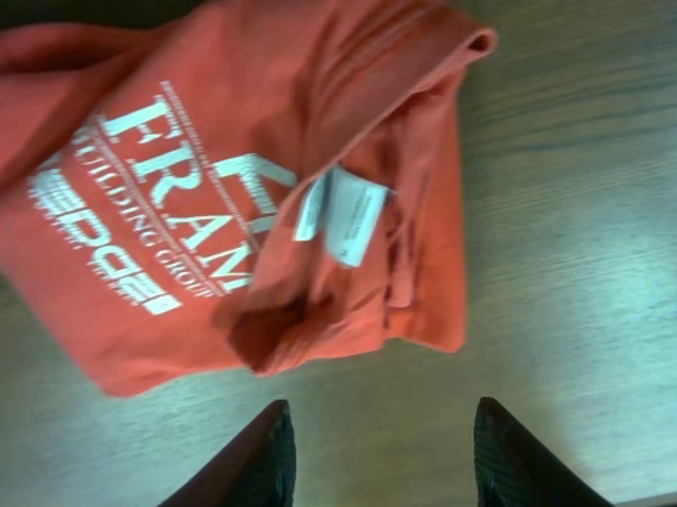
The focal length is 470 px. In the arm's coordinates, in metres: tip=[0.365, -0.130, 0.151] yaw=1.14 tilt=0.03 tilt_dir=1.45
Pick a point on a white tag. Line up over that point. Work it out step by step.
White tag: pixel (355, 195)
Going straight down, the gripper lands at: (380, 224)
Offset right in the picture ≈ -0.009 m
Offset up in the picture ≈ 0.018 m
Picture right, in the arm's axes = (cos(yaw), sin(yaw)) = (cos(1.14), sin(1.14)) = (0.418, 0.909)
Picture up, in the arm's axes = (-sin(yaw), cos(yaw)) = (-0.909, 0.418)
Move = offset right × picture right + offset up × picture up = -0.009 × (0.418, 0.909) + 0.018 × (-0.909, 0.418) = (-0.020, -0.001) m
New position = tip + move = (0.365, -0.130) + (-0.020, -0.001) = (0.345, -0.131) m
Length of the move = √((-0.020)² + (-0.001)²) = 0.02002 m
Lined up before moving (within 0.02 m)? 0.02002 ≥ 0.02, so no
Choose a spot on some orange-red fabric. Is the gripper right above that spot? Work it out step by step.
Orange-red fabric: pixel (136, 145)
Going straight down, the gripper lands at: (380, 224)
Offset right in the picture ≈ -0.091 m
Offset up in the picture ≈ 0.034 m
Picture right, in the arm's axes = (cos(yaw), sin(yaw)) = (cos(1.14), sin(1.14)) = (0.418, 0.909)
Picture up, in the arm's axes = (-sin(yaw), cos(yaw)) = (-0.909, 0.418)
Move = offset right × picture right + offset up × picture up = -0.091 × (0.418, 0.909) + 0.034 × (-0.909, 0.418) = (-0.069, -0.069) m
New position = tip + move = (0.365, -0.130) + (-0.069, -0.069) = (0.296, -0.199) m
Length of the move = √((-0.069)² + (-0.069)²) = 0.098 m
Lined up (within 0.02 m)? 0.098 ≥ 0.02, so no
